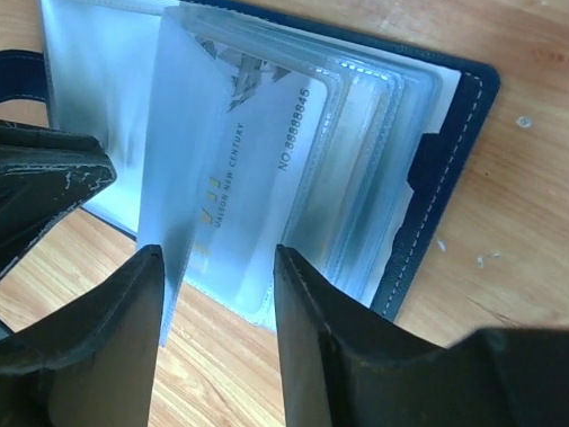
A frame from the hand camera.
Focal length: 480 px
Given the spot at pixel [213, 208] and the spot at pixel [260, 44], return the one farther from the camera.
the spot at pixel [213, 208]

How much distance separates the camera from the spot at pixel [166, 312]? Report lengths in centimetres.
approx. 17.1 cm

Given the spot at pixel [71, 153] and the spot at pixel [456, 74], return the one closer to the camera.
the spot at pixel [456, 74]

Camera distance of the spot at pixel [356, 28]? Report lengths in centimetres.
approx. 13.3 cm

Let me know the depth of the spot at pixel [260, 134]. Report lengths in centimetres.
approx. 14.2 cm

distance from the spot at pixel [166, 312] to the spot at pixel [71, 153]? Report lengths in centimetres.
approx. 6.7 cm

